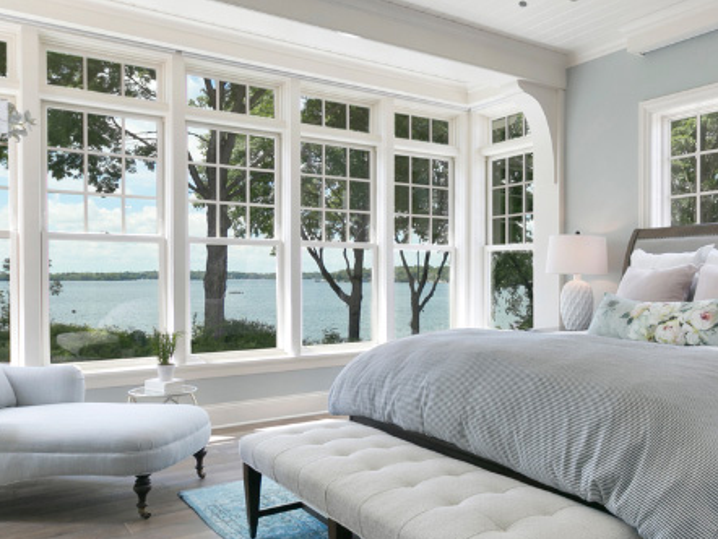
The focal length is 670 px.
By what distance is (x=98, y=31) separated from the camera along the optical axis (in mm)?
4578

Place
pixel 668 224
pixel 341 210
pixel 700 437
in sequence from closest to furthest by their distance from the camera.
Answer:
pixel 700 437, pixel 668 224, pixel 341 210

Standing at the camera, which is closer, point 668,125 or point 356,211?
point 668,125

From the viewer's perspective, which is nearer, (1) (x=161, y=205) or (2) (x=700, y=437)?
(2) (x=700, y=437)

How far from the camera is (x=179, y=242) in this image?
4956mm

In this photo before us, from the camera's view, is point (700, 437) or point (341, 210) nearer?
point (700, 437)

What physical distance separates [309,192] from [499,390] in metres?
3.68

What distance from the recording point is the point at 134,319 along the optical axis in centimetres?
492

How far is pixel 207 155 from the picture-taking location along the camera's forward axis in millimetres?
5214

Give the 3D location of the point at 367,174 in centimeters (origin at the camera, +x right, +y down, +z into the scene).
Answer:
(11, -83, 595)

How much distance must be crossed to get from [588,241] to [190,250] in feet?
9.50

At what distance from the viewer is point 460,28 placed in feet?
15.6

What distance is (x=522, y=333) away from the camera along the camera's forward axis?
3051 mm

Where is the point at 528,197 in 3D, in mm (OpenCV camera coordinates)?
(1540, -650, 5873)

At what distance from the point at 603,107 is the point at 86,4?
358cm

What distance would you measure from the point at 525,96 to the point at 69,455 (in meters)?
3.99

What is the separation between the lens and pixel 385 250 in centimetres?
590

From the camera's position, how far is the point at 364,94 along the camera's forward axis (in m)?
5.80

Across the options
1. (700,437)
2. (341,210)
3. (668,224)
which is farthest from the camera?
(341,210)

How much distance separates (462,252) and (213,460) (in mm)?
3152

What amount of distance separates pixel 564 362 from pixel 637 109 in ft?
10.7

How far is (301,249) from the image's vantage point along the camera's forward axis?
17.9 ft

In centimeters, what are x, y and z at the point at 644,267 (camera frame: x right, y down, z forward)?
(172, -2, 382)
